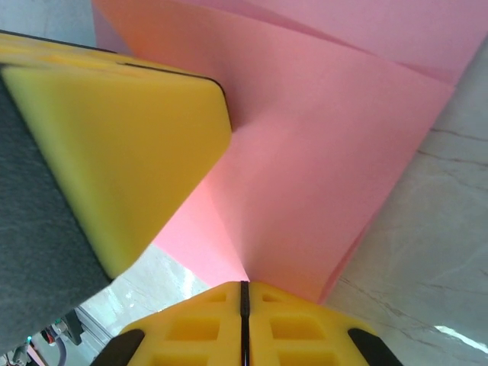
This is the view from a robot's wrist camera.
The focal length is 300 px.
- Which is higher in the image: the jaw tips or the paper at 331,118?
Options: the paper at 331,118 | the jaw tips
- the paper at 331,118
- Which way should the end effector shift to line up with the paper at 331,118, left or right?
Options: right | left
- right
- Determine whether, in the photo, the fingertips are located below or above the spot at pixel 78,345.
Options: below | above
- above
